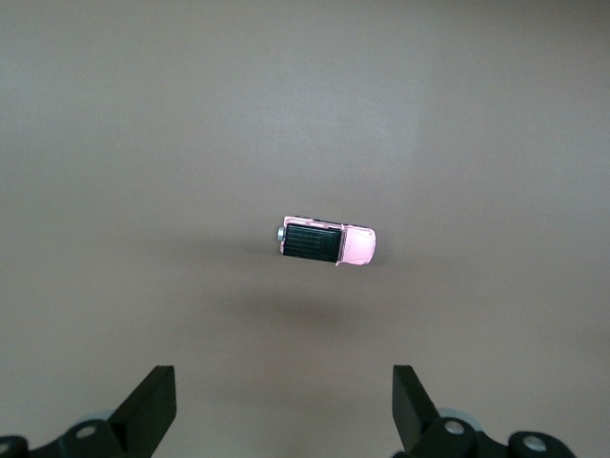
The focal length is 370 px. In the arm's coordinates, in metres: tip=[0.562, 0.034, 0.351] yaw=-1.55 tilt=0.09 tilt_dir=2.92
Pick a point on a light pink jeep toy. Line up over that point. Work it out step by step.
Light pink jeep toy: pixel (306, 238)
Spot straight below the gripper: (305, 239)
Offset right in the picture: about 0.002 m
Offset up in the picture: about 0.002 m
Picture right, in the arm's axes = (cos(yaw), sin(yaw)) = (cos(-1.55), sin(-1.55)) = (0.021, -1.000)
Picture up, in the arm's axes = (-sin(yaw), cos(yaw)) = (1.000, 0.021)
Move = offset right * picture right + offset up * picture up = 0.002 * (0.021, -1.000) + 0.002 * (1.000, 0.021) = (0.002, -0.002) m
Target = tip + move = (0.562, 0.034) + (0.002, -0.002) = (0.564, 0.032) m
Distance to move = sqrt(0.002^2 + (-0.002)^2) = 0.003 m
Already lined up (within 0.02 m)? 0.003 < 0.02, so yes
